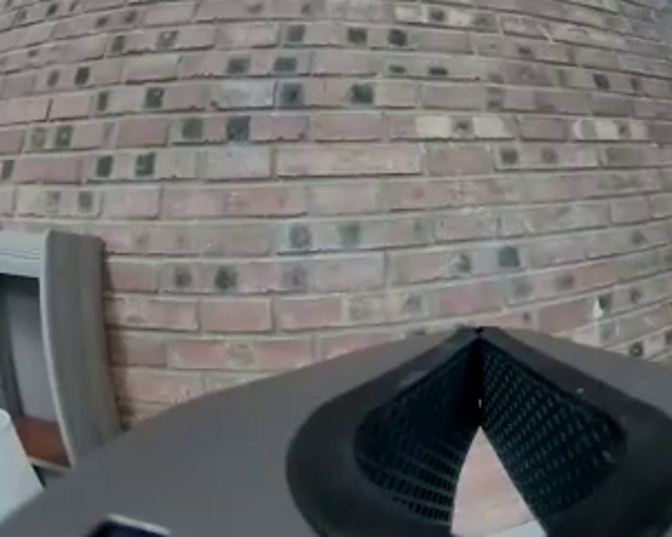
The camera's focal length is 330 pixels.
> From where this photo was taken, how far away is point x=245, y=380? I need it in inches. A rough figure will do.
22
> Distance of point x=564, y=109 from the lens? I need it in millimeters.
484
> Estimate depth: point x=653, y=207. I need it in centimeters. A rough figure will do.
47
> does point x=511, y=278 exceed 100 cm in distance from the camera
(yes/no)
No
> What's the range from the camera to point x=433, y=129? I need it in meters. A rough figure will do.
0.51
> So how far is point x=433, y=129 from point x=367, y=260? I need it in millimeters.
244
